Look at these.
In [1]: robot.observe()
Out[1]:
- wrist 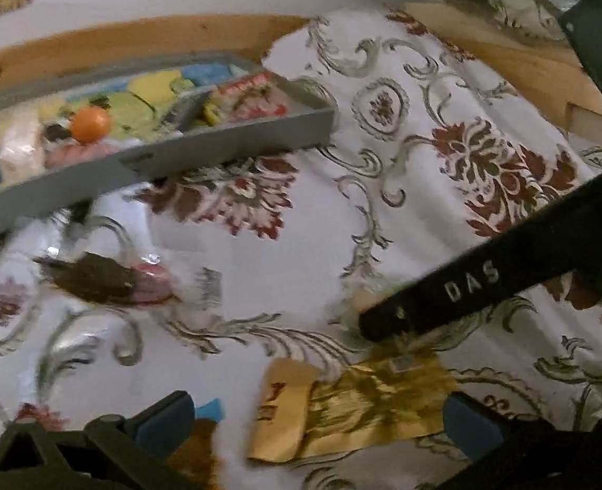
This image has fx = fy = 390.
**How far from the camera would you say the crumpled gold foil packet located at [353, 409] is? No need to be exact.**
0.17 m

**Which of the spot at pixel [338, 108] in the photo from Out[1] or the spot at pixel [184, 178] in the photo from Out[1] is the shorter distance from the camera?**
the spot at pixel [184, 178] in the photo from Out[1]

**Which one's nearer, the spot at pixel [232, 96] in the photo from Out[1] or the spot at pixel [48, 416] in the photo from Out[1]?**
the spot at pixel [48, 416] in the photo from Out[1]

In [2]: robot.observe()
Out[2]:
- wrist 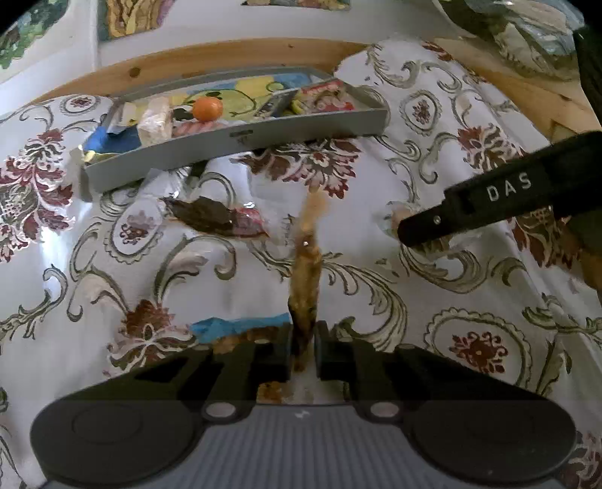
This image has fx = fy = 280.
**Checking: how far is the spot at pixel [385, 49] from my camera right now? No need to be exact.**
0.35 m

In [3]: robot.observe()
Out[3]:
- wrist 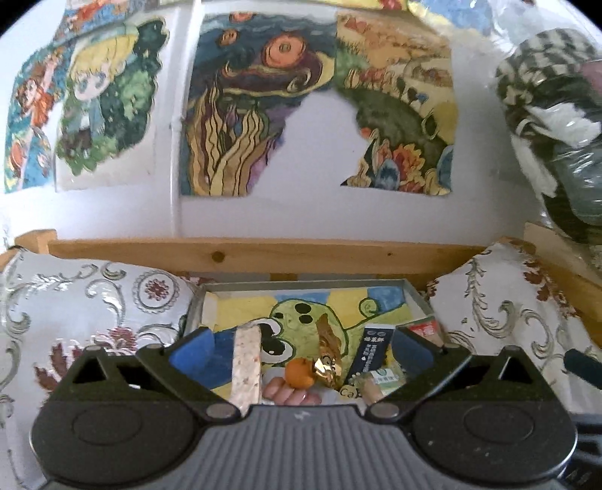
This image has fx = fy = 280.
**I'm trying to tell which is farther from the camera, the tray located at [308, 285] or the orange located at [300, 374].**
the tray

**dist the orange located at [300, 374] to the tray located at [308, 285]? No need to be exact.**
0.19 m

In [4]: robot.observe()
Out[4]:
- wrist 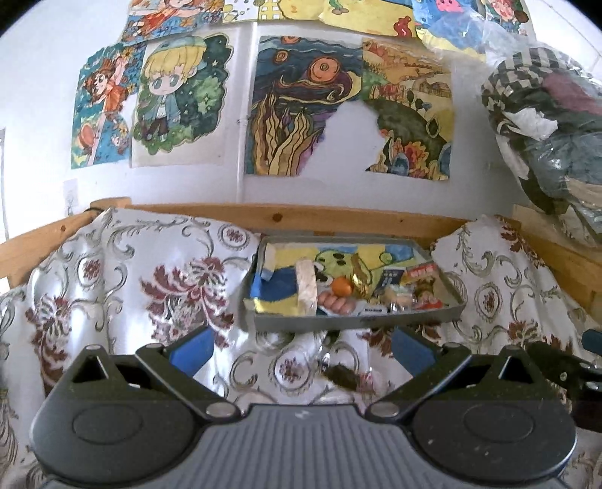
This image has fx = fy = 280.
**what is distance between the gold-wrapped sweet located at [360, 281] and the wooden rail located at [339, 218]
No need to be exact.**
0.20 m

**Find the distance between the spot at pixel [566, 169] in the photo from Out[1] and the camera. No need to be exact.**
0.27 m

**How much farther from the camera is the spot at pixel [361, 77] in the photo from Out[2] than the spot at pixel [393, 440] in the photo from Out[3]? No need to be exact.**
0.31 m

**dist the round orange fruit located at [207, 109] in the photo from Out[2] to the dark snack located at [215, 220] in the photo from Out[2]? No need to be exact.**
0.16 m

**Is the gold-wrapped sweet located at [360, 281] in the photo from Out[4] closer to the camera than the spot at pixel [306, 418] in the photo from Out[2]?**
no

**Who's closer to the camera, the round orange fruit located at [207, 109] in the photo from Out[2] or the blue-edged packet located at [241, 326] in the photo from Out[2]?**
the blue-edged packet

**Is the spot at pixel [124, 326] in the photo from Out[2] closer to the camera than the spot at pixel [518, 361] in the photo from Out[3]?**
no

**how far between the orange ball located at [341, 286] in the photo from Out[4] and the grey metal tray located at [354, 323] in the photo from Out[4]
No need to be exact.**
0.07 m

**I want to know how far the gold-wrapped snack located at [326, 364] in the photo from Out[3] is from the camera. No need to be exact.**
0.30 m

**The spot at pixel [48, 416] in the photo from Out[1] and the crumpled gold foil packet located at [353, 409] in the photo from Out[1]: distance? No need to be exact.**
0.16 m

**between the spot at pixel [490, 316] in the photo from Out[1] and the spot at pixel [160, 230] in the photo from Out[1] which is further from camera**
the spot at pixel [160, 230] in the photo from Out[1]

